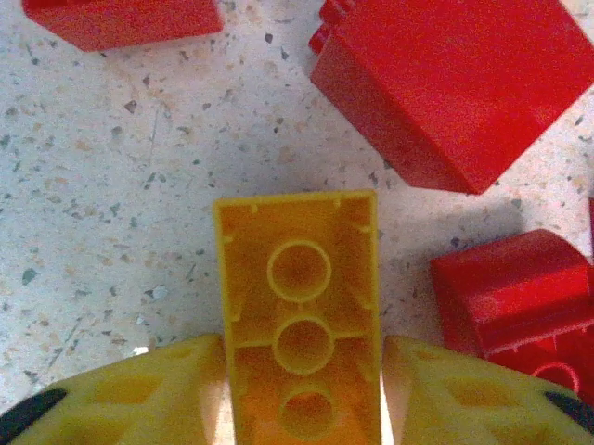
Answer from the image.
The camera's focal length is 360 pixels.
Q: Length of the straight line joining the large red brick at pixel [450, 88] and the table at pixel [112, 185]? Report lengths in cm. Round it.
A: Best guess: 8 centimetres.
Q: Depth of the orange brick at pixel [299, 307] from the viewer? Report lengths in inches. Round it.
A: About 3 inches from the camera.
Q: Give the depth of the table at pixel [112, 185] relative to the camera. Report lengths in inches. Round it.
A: Its depth is about 3 inches.
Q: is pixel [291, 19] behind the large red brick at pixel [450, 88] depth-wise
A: Yes
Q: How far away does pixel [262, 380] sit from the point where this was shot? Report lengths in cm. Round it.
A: 8 centimetres or so.
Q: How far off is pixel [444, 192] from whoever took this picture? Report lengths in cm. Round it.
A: I'd say 9 centimetres.
